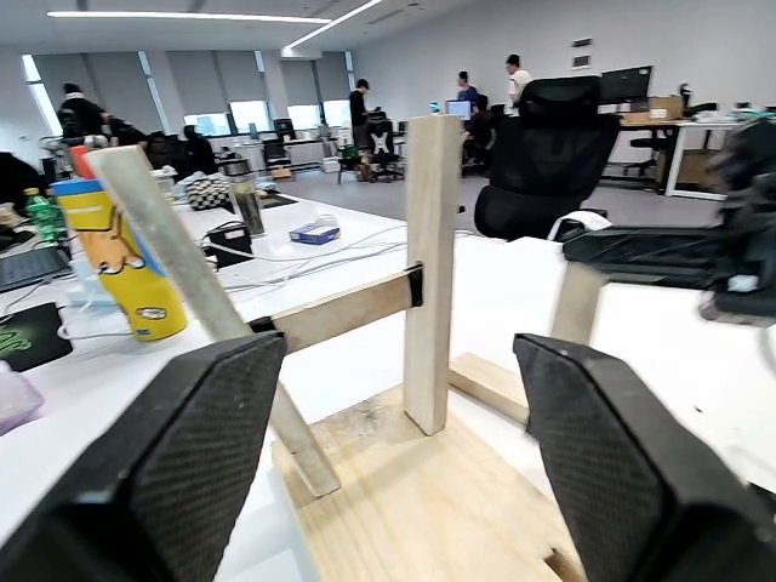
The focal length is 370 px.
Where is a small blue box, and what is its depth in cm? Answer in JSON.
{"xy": [319, 235], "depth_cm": 83.3}
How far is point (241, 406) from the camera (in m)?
0.07
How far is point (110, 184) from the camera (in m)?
0.15
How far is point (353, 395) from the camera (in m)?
0.36
